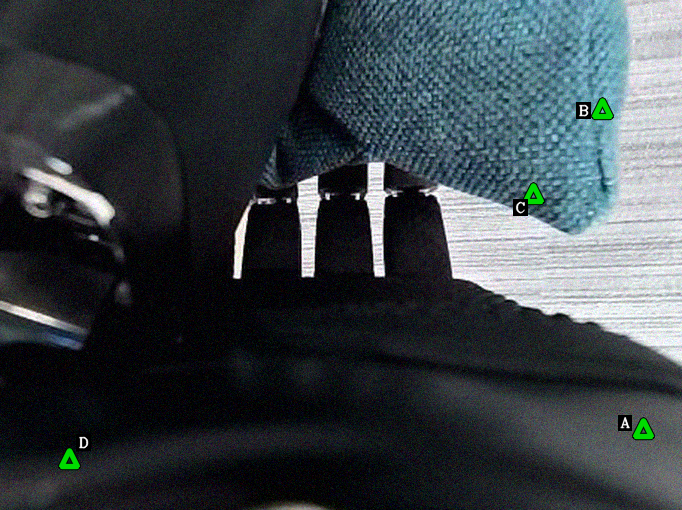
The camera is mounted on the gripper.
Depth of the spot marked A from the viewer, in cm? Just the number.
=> 5.6
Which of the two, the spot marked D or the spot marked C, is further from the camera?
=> spot marked C
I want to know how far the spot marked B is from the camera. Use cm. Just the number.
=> 7.8
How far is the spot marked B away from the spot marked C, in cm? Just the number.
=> 1.8
